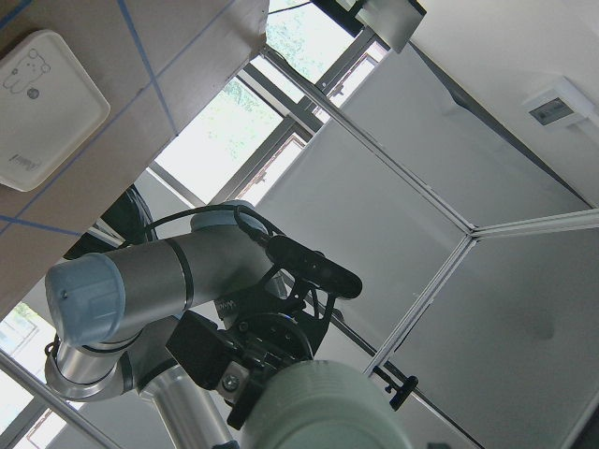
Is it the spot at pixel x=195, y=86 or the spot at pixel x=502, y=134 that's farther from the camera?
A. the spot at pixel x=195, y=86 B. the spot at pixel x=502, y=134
B
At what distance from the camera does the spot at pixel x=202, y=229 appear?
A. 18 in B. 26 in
A
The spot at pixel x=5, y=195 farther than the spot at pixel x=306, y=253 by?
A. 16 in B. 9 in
A
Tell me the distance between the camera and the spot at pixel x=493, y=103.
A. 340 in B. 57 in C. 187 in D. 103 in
D
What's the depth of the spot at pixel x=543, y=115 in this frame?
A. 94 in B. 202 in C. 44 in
A
